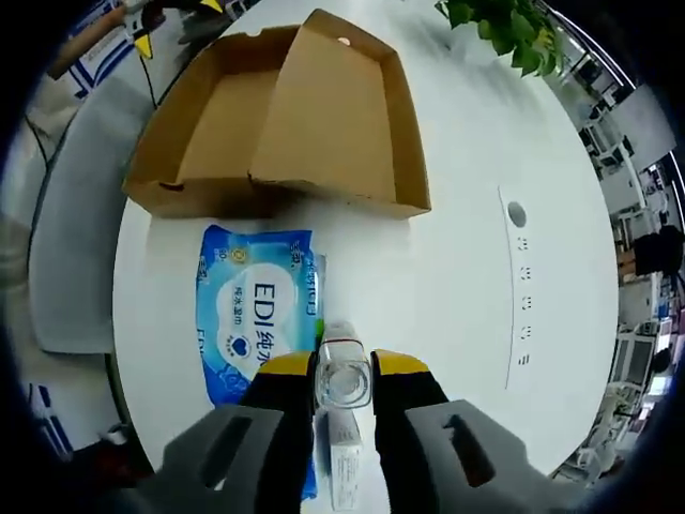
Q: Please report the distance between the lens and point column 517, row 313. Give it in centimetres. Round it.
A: 23 centimetres
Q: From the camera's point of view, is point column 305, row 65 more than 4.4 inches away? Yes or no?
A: Yes
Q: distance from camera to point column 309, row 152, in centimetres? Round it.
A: 17 centimetres
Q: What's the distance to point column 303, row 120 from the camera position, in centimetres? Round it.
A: 18 centimetres
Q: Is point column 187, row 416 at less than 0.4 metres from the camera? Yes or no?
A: Yes
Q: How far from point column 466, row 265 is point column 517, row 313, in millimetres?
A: 113 millimetres
